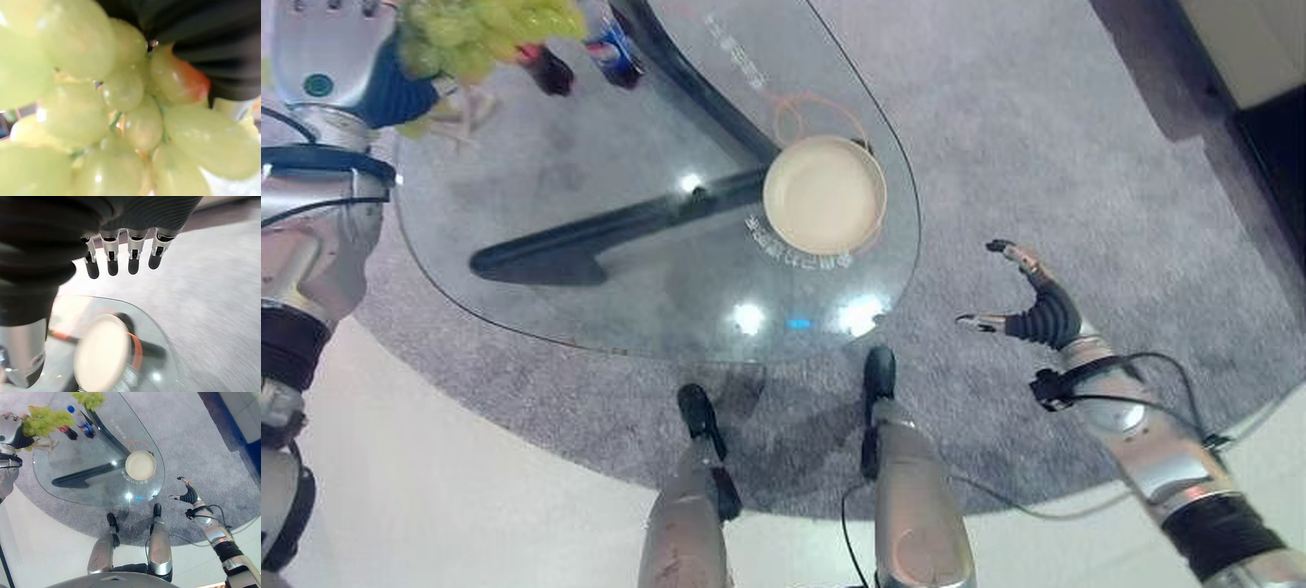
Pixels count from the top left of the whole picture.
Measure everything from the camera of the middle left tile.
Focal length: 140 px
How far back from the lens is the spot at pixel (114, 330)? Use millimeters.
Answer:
Depth: 367 mm.
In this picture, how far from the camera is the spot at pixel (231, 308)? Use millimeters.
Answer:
Somewhere near 625 mm.
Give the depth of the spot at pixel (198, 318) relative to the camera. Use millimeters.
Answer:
It's about 679 mm away.
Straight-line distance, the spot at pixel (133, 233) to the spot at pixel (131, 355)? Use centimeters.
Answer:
25.3 cm or so.
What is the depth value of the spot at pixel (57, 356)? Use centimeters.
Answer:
Depth: 48.8 cm.
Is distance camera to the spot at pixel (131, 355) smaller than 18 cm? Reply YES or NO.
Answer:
NO.
